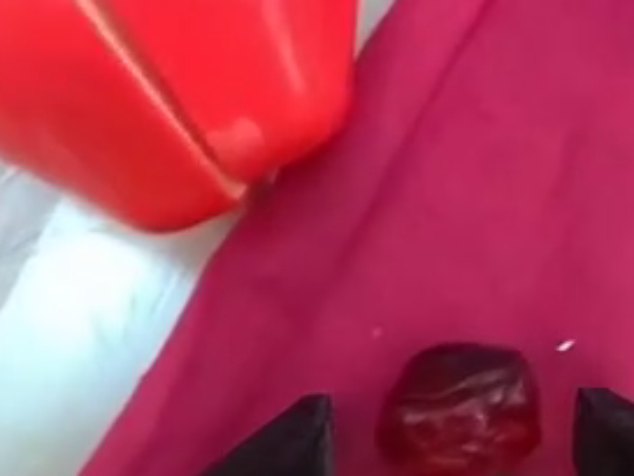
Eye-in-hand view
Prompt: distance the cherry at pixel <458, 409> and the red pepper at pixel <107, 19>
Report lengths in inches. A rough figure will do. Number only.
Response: 3

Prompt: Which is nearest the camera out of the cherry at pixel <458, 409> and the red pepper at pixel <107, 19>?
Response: red pepper

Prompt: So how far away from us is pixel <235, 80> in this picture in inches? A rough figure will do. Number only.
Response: 3

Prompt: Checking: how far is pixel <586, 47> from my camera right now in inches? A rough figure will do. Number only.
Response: 5

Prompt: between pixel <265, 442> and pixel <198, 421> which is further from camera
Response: pixel <198, 421>

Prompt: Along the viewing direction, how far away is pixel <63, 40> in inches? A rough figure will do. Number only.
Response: 3

